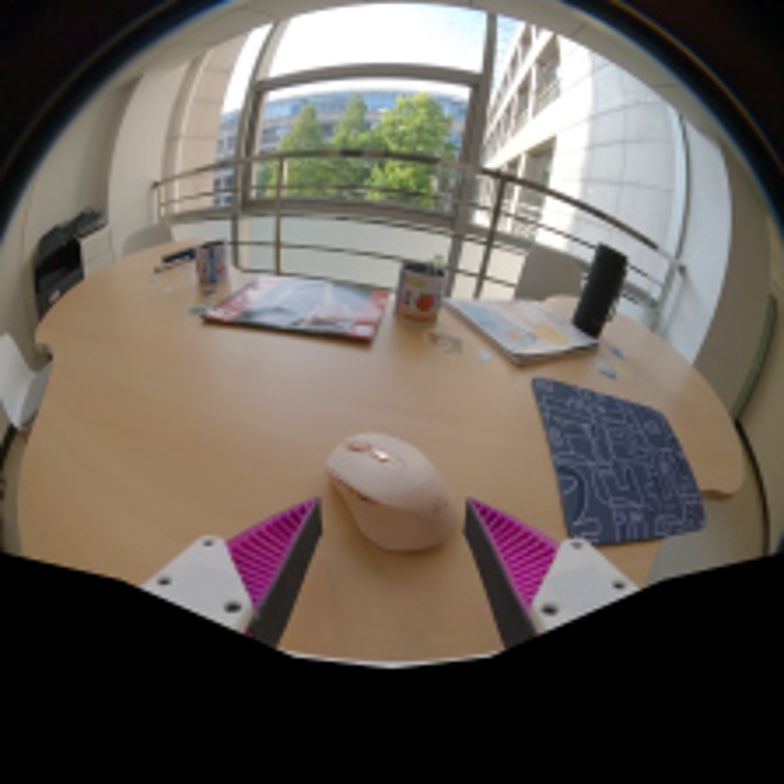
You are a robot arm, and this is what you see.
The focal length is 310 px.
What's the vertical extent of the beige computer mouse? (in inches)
About 1.5 in.

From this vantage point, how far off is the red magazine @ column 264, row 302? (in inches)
About 18.2 in.

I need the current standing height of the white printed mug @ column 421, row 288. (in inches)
About 3.4 in.

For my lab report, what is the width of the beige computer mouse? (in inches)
About 2.4 in.

